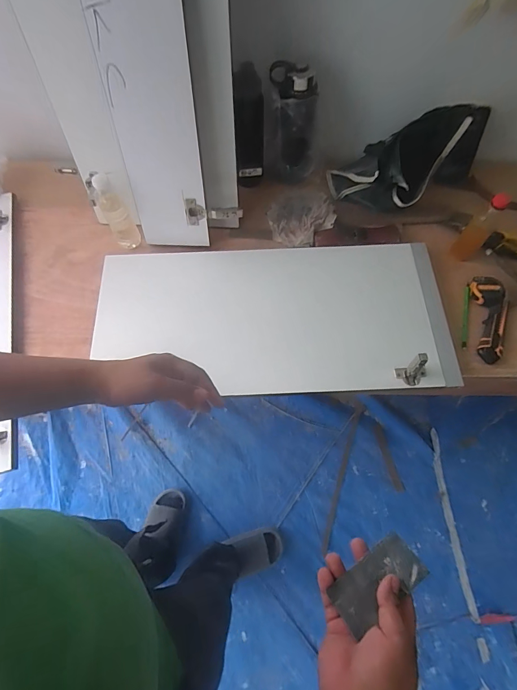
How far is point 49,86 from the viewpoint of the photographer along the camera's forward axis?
72.4 centimetres

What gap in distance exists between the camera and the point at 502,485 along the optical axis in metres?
1.21

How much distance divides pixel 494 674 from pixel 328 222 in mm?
1345

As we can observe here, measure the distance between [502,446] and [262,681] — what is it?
1069 millimetres

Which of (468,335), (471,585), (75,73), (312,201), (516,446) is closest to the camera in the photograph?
(75,73)

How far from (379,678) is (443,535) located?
105.2 cm

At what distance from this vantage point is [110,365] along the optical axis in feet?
1.36

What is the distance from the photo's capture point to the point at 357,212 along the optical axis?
2.829ft

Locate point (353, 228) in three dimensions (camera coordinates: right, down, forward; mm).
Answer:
(220, -271, 833)

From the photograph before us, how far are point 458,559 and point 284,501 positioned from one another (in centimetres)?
57.4

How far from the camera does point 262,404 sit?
131.2 centimetres

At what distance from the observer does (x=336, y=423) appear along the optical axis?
1.30 m

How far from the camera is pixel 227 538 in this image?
3.892 feet

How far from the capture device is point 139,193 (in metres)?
0.80

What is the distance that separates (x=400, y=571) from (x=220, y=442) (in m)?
0.96

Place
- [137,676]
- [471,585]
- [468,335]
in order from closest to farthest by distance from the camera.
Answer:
[137,676] < [468,335] < [471,585]

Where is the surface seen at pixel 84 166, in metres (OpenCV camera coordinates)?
(-0.390, -0.399, 0.802)

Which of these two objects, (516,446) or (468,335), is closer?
(468,335)

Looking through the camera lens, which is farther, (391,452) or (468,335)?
(391,452)

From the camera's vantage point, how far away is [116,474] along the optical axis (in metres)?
1.26

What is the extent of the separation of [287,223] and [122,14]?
0.47 metres

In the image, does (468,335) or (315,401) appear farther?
(315,401)

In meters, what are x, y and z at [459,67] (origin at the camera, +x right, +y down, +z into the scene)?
(0.439, -0.605, 0.782)
